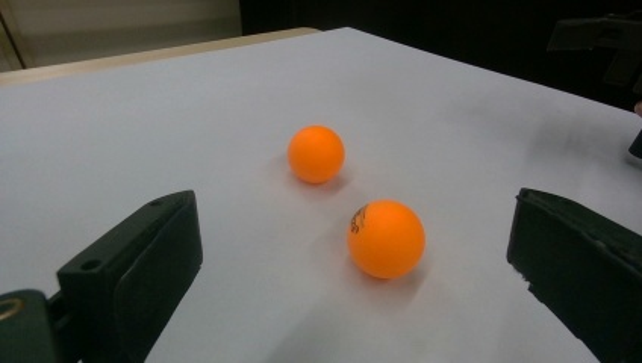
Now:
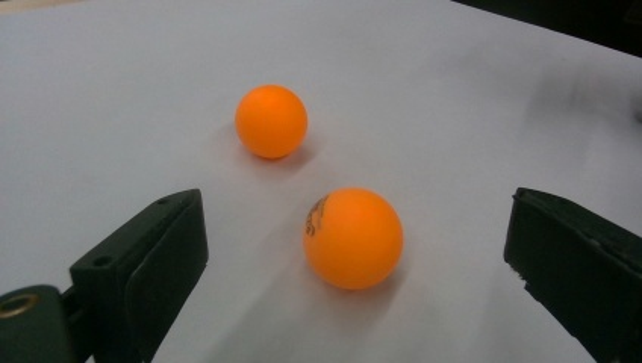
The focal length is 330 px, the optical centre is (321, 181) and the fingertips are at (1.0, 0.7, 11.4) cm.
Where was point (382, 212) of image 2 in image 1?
[410, 218]
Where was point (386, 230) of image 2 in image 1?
[413, 231]
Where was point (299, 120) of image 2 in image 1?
[339, 152]
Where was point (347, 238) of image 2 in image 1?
[384, 234]
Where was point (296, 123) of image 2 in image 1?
[336, 155]
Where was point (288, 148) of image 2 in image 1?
[330, 175]
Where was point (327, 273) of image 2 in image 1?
[367, 263]
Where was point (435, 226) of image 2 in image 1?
[451, 238]
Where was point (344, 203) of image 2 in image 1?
[381, 209]
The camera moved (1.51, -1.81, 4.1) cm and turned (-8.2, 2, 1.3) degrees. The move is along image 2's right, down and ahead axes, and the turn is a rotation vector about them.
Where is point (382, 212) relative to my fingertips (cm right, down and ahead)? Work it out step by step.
Match in image 1: (410, 218)
Lens distortion: small
Without the rotation = (410, 218) rotated by (8.2, -2, -1.3) degrees = (398, 169)
Disparity in y = 169 - 212 = -43 px
Pixels from centre = 169 - 181 = -12 px
Depth = (focal length × move down - pixels from centre × move ahead) / disparity = (330 × (-1.81) - (-12) × 4.1) / (-43) = (-597.3 - (-49.2)) / (-43) = -548.1 / (-43) = 12.7 cm
Right of the camera = (x - centre x) × depth / focal length = (382 - 321) × 12.7 / 330 = 2.3 cm
Down from the camera = (y - centre y) × depth / focal length = (212 - 181) × 12.7 / 330 = 1.2 cm
From the fingertips = (right, down, depth) - fingertips = (2.3, 1.2, 12.7) - (1.0, 0.7, 11.4) = (1.3, 0.5, 1.3) cm
Between the fingers? maybe
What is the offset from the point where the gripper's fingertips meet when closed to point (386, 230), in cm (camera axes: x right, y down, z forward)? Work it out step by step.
Match in image 1: (413, 231)
Lens distortion: small
Without the rotation = (413, 231) rotated by (8.2, -2, -1.3) degrees = (400, 181)
Disparity in y = 181 - 230 = -49 px
Pixels from centre = 181 - 181 = 0 px
Depth = (focal length × move down - pixels from centre × move ahead) / disparity = (330 × (-1.81) - 0 × 4.1) / (-49) = (-597.3 - 0) / (-49) = -597.3 / (-49) = 12.2 cm
Right of the camera = (x - centre x) × depth / focal length = (386 - 321) × 12.2 / 330 = 2.4 cm
Down from the camera = (y - centre y) × depth / focal length = (230 - 181) × 12.2 / 330 = 1.8 cm
From the fingertips = (right, down, depth) - fingertips = (2.4, 1.8, 12.2) - (1.0, 0.7, 11.4) = (1.4, 1.1, 0.8) cm
Between the fingers? maybe
